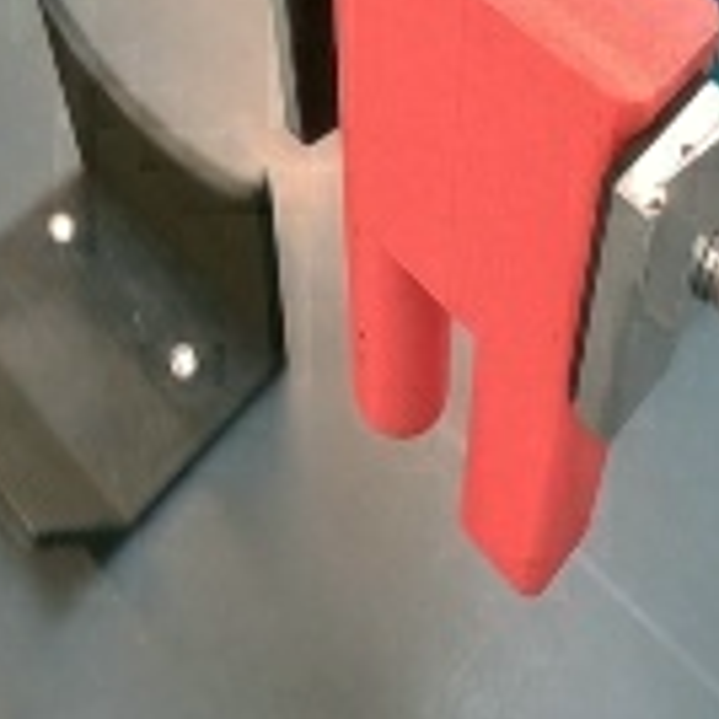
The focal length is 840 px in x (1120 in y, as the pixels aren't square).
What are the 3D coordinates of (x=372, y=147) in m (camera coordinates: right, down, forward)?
(0.003, -0.027, 0.143)

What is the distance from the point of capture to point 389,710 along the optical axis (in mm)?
267

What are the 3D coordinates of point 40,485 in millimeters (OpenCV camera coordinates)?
(-103, 31, 278)

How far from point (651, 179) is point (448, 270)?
0.157ft

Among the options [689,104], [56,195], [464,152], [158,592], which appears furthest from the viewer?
[56,195]

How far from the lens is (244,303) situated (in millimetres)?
317

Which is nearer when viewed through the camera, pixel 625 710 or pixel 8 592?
pixel 625 710

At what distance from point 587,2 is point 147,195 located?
25.4 cm

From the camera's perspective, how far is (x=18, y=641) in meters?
0.280

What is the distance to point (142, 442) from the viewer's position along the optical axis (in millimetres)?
307

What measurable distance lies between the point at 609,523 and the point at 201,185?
0.170m

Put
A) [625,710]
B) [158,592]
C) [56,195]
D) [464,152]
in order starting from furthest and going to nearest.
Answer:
[56,195] > [158,592] > [625,710] > [464,152]

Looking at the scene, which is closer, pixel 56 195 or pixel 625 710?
pixel 625 710

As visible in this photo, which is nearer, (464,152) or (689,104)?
(689,104)

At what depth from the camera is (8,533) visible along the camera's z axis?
0.299 meters

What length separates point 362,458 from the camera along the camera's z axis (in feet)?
1.019

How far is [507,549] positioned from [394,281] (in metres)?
0.048

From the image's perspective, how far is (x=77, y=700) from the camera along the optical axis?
27.1 centimetres

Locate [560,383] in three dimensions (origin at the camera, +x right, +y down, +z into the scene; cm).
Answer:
(3.2, 0.3, 13.2)

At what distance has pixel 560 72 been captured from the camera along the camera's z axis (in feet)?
0.344

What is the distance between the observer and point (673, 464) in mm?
307

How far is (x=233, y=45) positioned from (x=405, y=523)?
8.53 inches

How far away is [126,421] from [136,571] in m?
0.043
